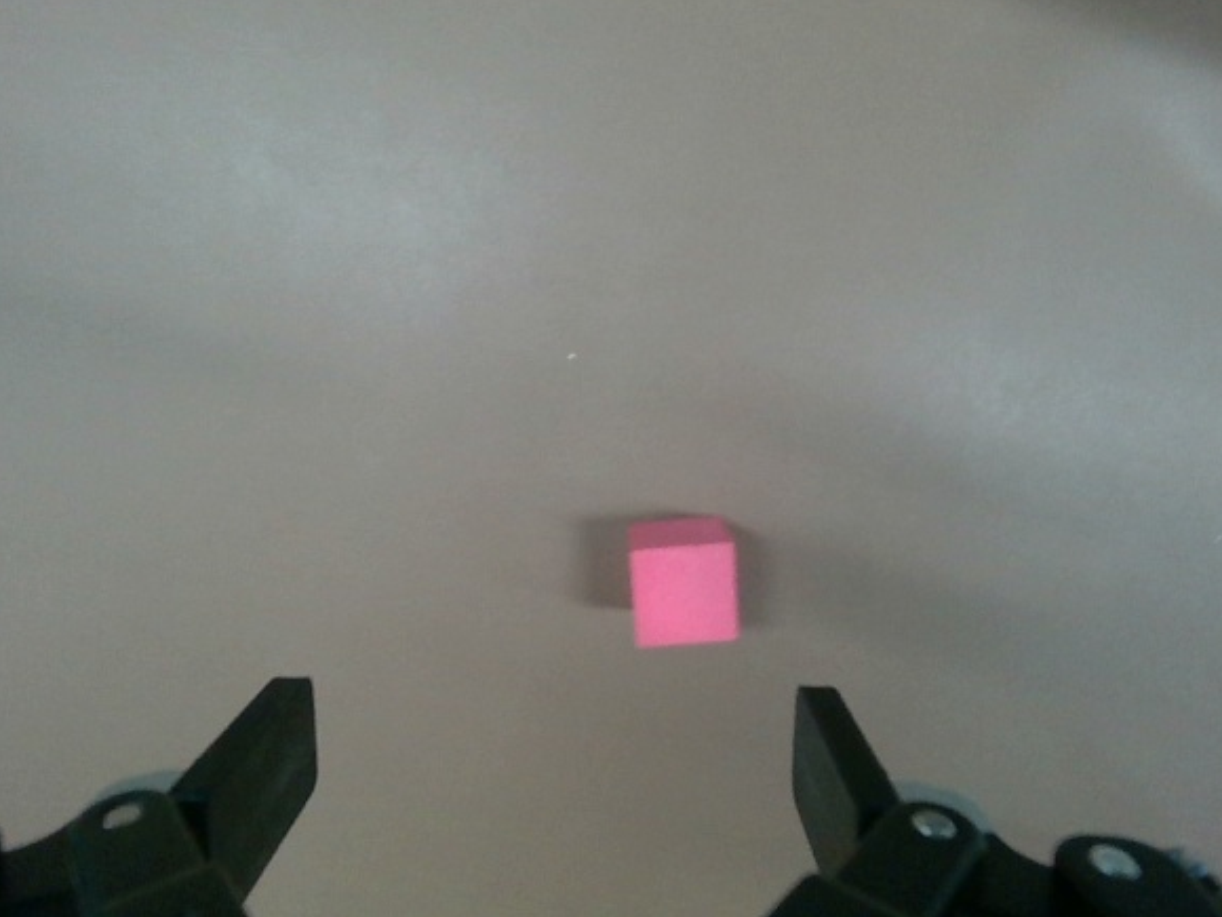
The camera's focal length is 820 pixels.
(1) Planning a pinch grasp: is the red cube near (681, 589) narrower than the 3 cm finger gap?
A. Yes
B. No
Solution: B
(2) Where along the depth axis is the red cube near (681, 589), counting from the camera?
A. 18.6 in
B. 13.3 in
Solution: A
